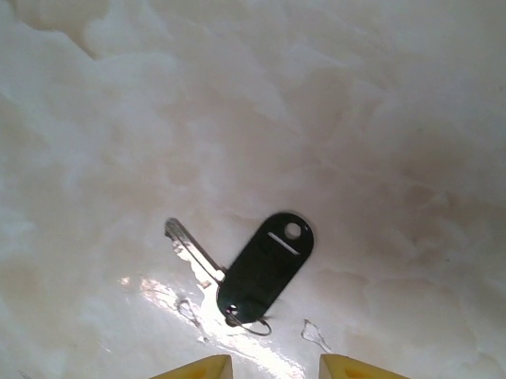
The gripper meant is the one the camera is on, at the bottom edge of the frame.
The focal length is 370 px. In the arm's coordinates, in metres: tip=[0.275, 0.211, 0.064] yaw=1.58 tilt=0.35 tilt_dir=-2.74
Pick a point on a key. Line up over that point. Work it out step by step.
Key: pixel (265, 266)
Going straight down, the gripper lands at: (294, 303)
Offset right in the image ≈ -0.011 m
Offset up in the image ≈ 0.015 m
Image right, in the arm's axes = (cos(yaw), sin(yaw)) = (cos(1.58), sin(1.58)) = (-0.009, 1.000)
Image up, in the arm's axes = (-sin(yaw), cos(yaw)) = (-1.000, -0.009)
Move = offset right × image right + offset up × image up = -0.011 × (-0.009, 1.000) + 0.015 × (-1.000, -0.009) = (-0.015, -0.011) m
Goal = tip + move = (0.275, 0.211) + (-0.015, -0.011) = (0.260, 0.200) m
Length of the move = √((-0.015)² + (-0.011)²) = 0.019 m
Already lined up (within 0.02 m)? 0.019 < 0.02, so yes
